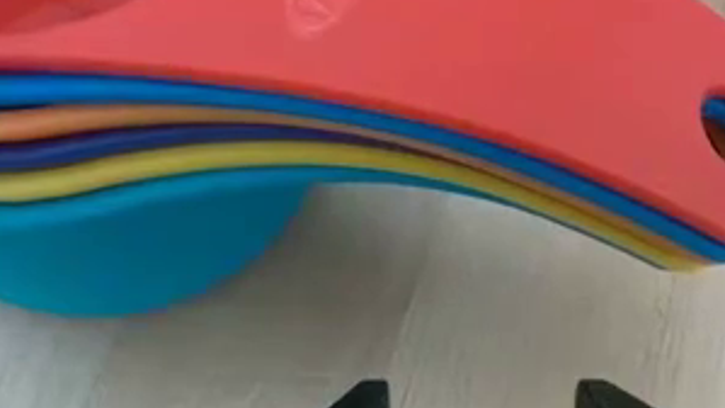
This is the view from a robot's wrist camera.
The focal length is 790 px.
Prompt: Answer this for the image: pixel x=660, y=98 closer to the camera than pixel x=488, y=241?
Response: Yep.

Prompt: what is distance of pixel x=563, y=64 to the camera
Don't use digits.
Response: Nine centimetres.

Prompt: Could you estimate how far pixel x=229, y=285 is from the camera? Don't use digits.
Response: Fifteen centimetres.

Prompt: what is distance of pixel x=40, y=212 to the camera
Don't use digits.
Response: Nine centimetres.

Prompt: What's the depth to pixel x=323, y=71? Don't use digits.
Response: Nine centimetres.

